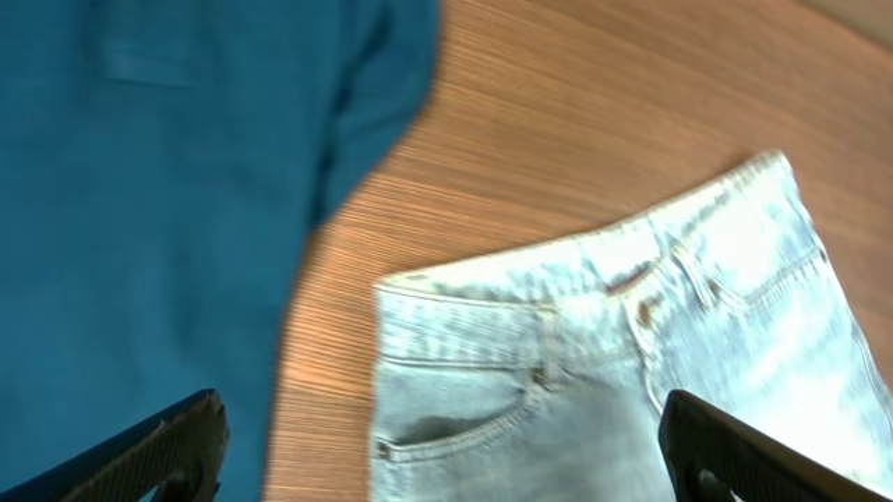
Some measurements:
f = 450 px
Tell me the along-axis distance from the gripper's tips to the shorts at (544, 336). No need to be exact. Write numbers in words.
eighteen centimetres
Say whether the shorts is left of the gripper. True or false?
false
